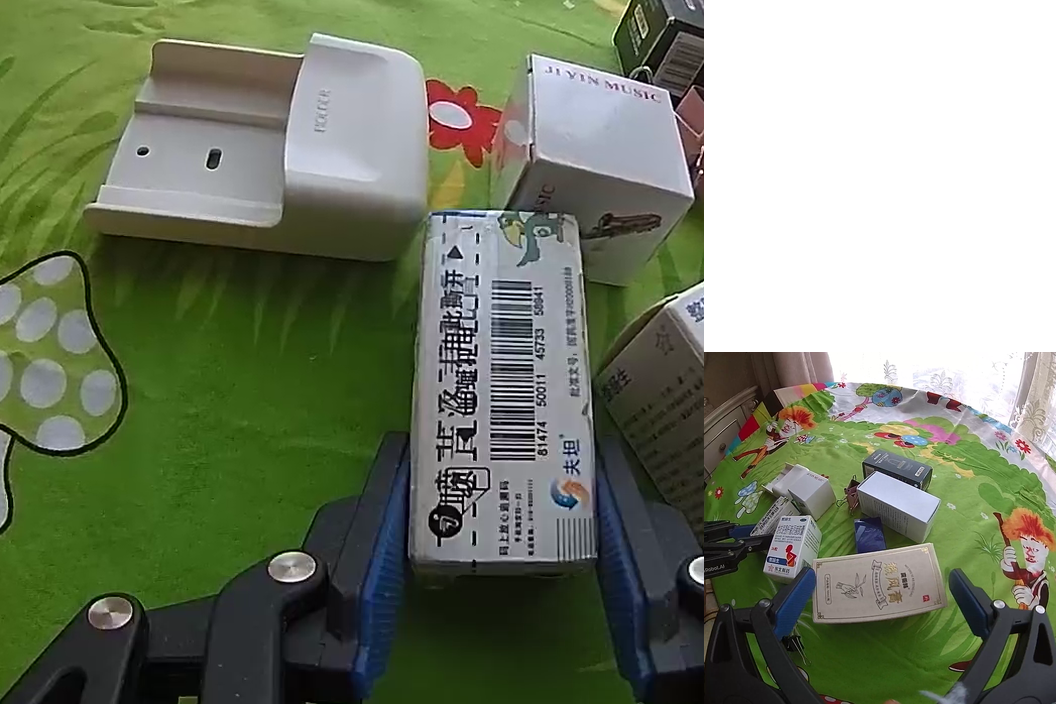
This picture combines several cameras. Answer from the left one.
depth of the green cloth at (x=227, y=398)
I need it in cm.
13.3 cm.
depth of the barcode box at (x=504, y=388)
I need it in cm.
11.1 cm.
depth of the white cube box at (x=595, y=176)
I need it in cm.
12.1 cm.
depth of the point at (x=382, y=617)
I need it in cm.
8.5 cm.
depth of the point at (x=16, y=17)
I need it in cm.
18.8 cm.
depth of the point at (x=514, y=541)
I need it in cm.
10.1 cm.
